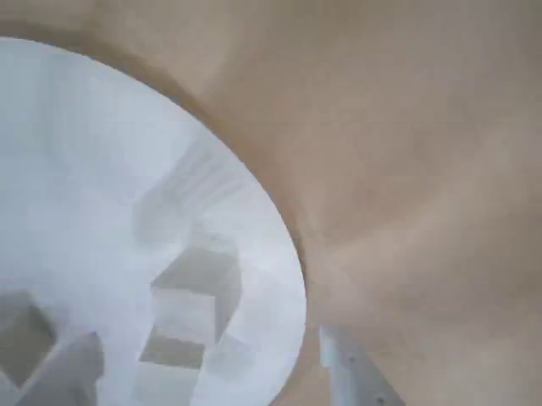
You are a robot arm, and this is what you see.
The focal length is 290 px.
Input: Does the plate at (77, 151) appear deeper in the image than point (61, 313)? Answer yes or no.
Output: No
